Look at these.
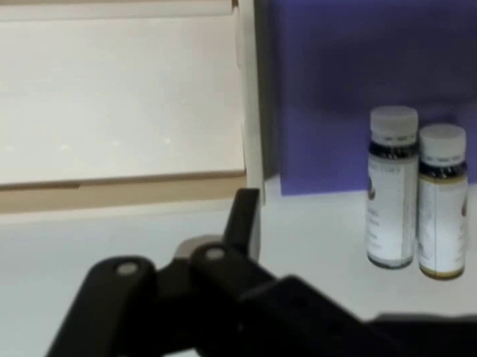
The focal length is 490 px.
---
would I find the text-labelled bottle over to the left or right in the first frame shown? right
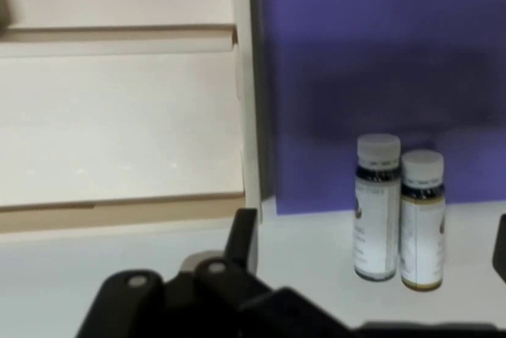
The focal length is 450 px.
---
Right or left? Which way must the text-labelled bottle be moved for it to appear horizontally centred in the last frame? left
